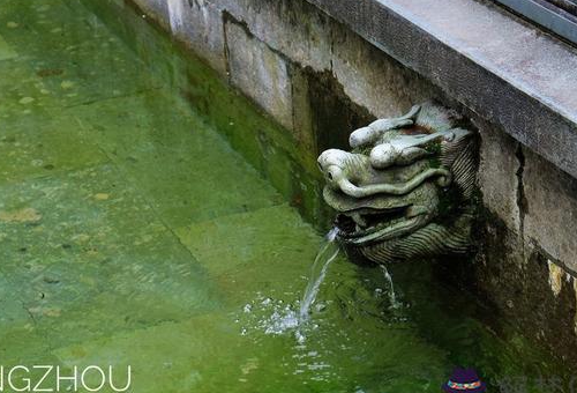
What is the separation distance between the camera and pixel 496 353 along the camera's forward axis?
525cm

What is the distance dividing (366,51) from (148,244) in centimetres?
133

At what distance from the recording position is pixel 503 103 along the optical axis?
4.62 metres

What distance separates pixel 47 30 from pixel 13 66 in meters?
0.55

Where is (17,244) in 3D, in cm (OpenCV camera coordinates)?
(-121, 21, 619)

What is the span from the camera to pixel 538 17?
4.88 m

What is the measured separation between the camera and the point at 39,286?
5.89m

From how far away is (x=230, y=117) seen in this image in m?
7.19

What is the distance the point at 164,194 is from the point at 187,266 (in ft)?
2.18

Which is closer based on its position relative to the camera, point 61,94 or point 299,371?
point 299,371

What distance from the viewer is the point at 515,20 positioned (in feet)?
16.4

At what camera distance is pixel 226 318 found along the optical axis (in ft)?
18.5

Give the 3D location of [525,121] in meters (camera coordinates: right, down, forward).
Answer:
(0.77, -0.24, 4.52)

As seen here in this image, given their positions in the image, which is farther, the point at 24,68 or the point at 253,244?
the point at 24,68

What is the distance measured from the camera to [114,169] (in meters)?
6.83

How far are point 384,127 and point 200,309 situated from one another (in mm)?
1185

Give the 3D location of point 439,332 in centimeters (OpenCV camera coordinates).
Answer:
(59, 53, 546)

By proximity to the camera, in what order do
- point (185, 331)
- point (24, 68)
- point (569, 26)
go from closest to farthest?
point (569, 26)
point (185, 331)
point (24, 68)

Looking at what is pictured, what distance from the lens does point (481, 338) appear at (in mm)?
5344

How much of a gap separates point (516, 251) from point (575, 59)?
75 centimetres

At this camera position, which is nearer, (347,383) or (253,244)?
(347,383)

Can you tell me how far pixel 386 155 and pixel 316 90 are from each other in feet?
4.88

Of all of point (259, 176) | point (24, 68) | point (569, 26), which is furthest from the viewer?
point (24, 68)
